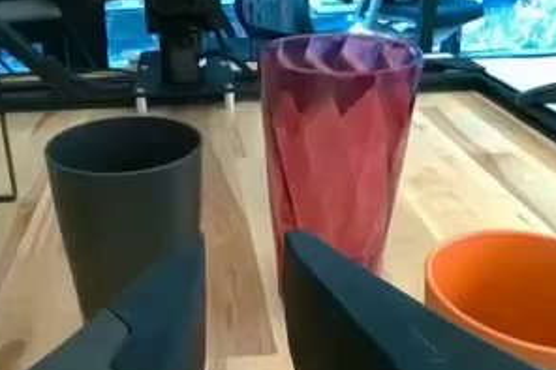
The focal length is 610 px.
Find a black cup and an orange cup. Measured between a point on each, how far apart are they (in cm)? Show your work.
Black cup: pixel (154, 185), depth ≈ 26.1 cm
Orange cup: pixel (540, 293), depth ≈ 25.4 cm
Gap across the image ≈ 16.8 cm
Depth gap = 26.1 − 25.4 = 0.7 cm
Total distance = √(gap across the image² + depth gap²) = √(16.8² + 0.7²) = 16.8 cm
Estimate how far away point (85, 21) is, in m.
1.102
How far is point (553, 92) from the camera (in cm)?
65.0
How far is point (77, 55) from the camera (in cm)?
110.5
